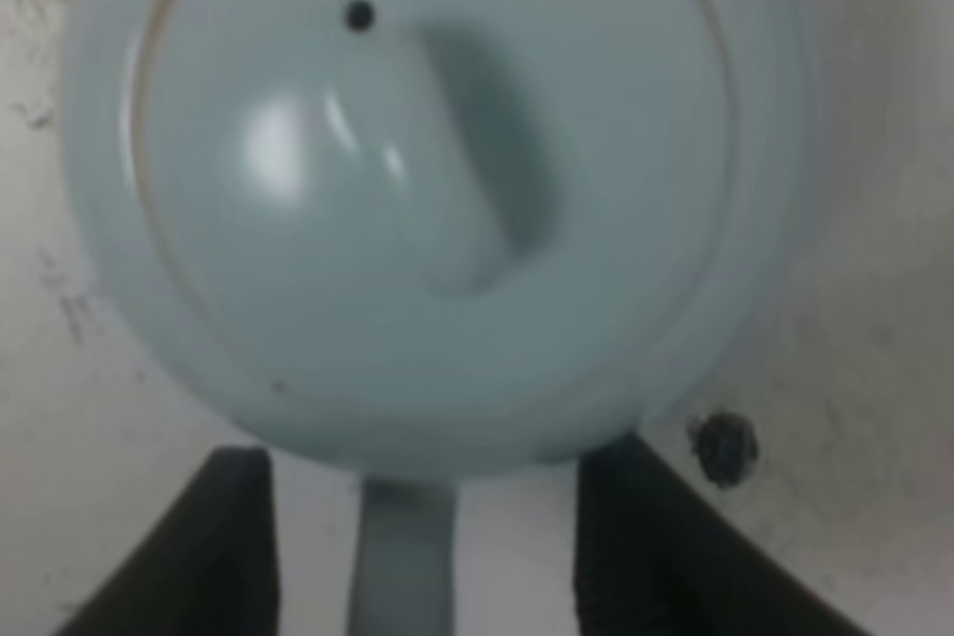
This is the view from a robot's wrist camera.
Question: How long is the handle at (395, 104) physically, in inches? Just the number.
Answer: 0.8

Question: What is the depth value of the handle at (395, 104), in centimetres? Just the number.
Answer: 8.1

